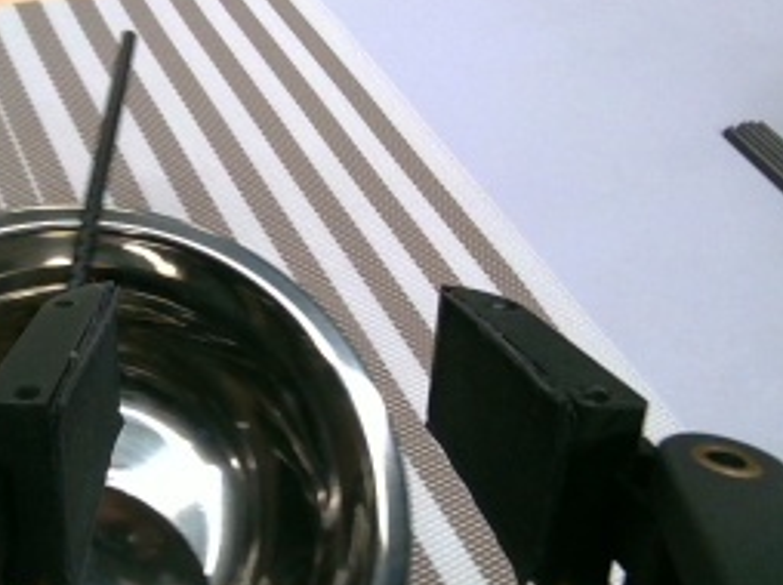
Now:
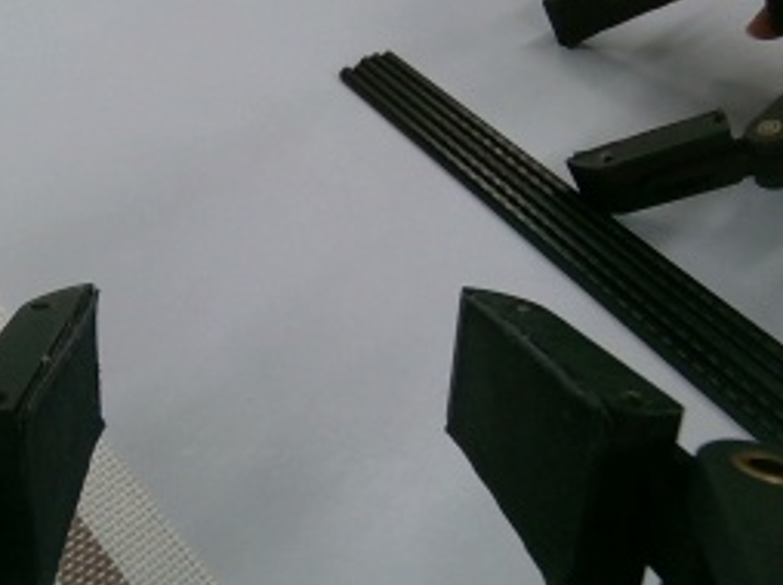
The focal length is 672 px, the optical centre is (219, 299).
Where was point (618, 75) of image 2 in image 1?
out of view
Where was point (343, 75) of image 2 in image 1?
[726, 132]
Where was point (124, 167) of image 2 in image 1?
[579, 161]
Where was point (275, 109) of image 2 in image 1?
[677, 145]
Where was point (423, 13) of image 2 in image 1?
[778, 99]
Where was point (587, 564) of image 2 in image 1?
on the gripper
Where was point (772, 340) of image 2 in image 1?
out of view
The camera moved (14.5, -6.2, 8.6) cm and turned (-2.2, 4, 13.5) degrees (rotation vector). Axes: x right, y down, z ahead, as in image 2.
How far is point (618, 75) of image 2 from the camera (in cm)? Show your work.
Same point in image 1: out of view, so can't triangulate
Depth ~ 24.9 cm
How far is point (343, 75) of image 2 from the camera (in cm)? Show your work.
Same point in image 1: (726, 132)
Lens distortion: small
Corrected for the turn = (726, 132) rotated by (2.2, -4, -13.5) degrees = (609, 8)
Parallax in x = 609 - 343 = 266 px
Pixels from centre = 609 - 219 = 390 px
Depth = (focal length * move right - pixels from centre * move ahead) / parallax = (672 * 14.5 - 390 * 8.6) / 266 = (9744 - 3354) / 266 = 6390 / 266 = 24.0 cm
